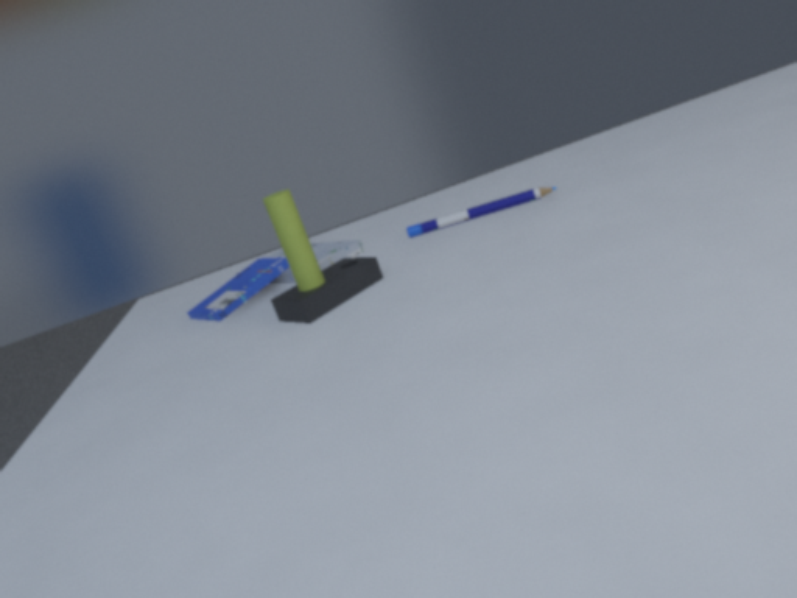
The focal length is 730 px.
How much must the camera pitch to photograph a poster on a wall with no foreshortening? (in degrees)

about 18°

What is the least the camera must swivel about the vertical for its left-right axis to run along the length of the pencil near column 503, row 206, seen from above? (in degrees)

about 6°

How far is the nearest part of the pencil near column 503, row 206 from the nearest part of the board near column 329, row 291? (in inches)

about 2.9 inches

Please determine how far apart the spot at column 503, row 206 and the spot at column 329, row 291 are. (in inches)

about 6.7 inches

